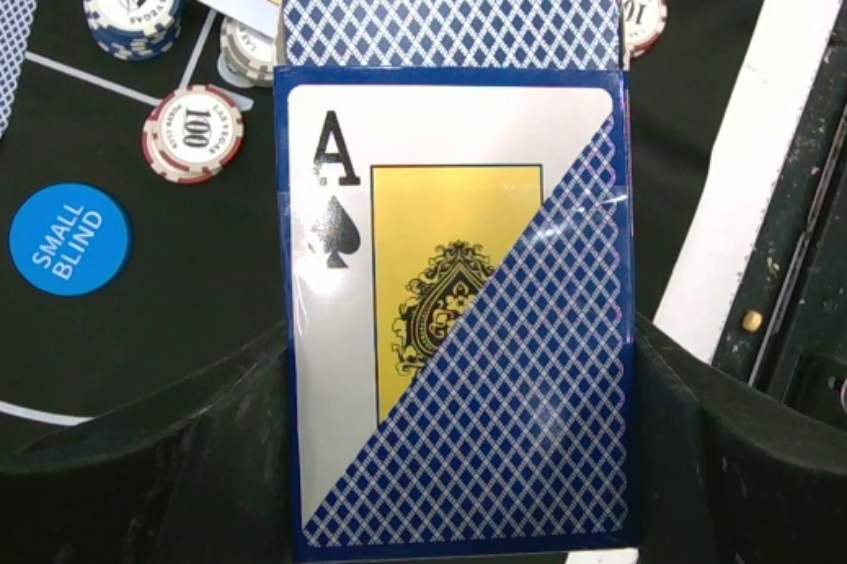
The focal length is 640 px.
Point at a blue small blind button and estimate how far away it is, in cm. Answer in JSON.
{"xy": [69, 238], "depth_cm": 28.4}
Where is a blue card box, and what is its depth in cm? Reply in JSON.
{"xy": [464, 255], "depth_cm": 11.3}
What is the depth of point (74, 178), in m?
0.288
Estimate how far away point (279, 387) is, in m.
0.106
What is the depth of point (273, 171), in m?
0.298
